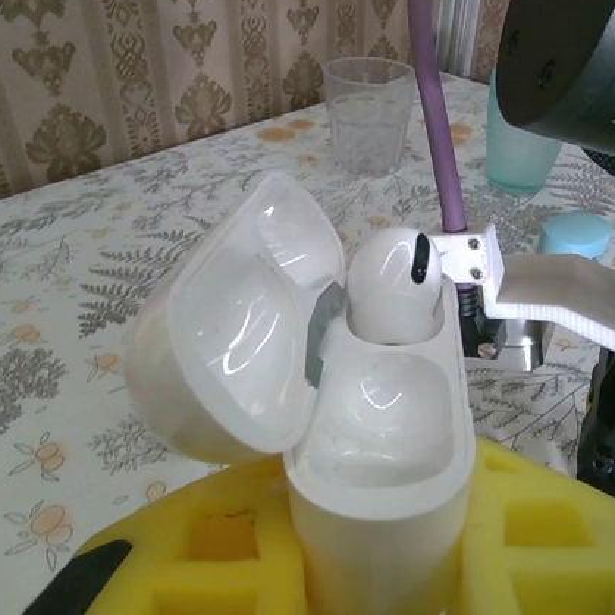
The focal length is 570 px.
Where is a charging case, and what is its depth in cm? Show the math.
Pixel: (245, 369)
Endpoints: (199, 243), (459, 530)
Size in pixels = sqrt((459 - 199)^2 + (530 - 243)^2) = 387 px
Real size: about 4.3 cm
Distance = focal length * real size / size in pixels = 570 * 4.3 / 387 = 6.3 cm
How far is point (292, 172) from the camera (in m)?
0.528
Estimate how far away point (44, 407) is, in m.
0.287
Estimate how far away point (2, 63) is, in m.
0.434
